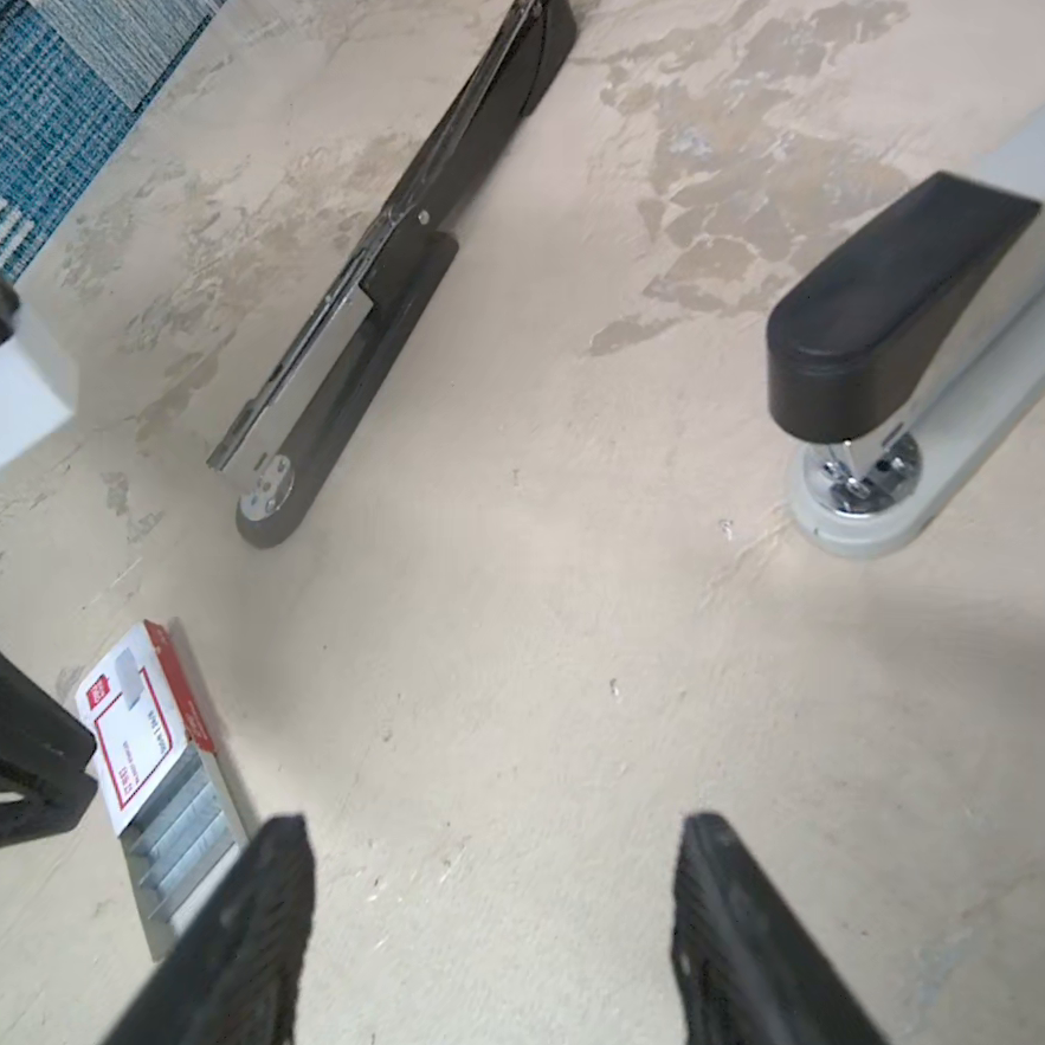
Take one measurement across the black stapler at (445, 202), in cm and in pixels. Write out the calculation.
Physical size ≈ 28.1 cm
Opposite edges: (234, 519), (572, 13)
Size in the image = √((572 - 234)² + (519 - 13)²) = 609 px
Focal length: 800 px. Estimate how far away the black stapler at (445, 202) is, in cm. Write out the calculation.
Depth = focal length × physical size / size in the image = 800 × 28.1 / 609 = 36.9 cm
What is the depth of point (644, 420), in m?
0.266
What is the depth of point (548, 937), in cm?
20.1
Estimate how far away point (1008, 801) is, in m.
0.169
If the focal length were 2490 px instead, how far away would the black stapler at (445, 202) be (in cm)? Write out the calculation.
Depth = focal length × physical size / size in the image = 2490 × 28.1 / 609 = 114.9 cm
